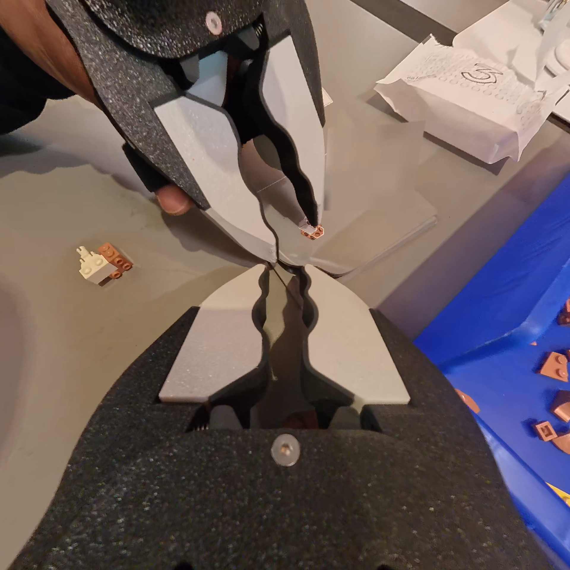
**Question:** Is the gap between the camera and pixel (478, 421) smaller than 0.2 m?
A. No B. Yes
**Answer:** B

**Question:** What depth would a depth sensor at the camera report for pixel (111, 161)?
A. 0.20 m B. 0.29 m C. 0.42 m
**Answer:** A

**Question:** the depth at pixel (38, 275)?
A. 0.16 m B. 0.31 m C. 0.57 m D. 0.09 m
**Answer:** A

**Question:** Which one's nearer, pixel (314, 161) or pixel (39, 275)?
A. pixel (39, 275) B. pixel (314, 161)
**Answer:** B

